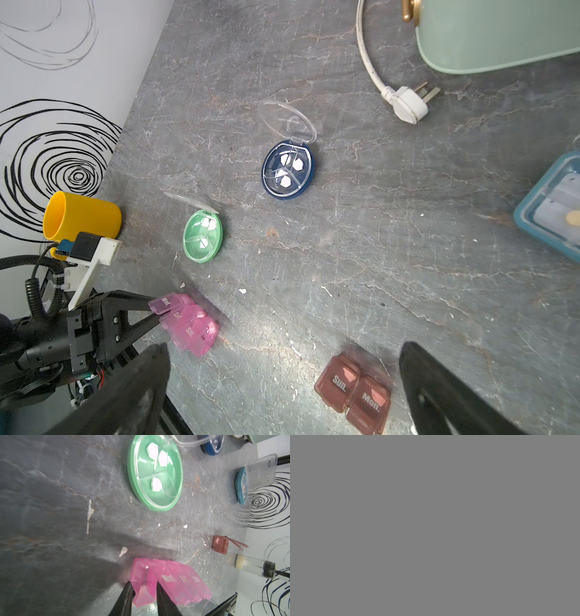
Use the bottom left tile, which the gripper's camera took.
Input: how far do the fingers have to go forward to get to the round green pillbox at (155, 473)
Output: about 6.0cm
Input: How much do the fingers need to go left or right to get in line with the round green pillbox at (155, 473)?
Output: 1.2cm right
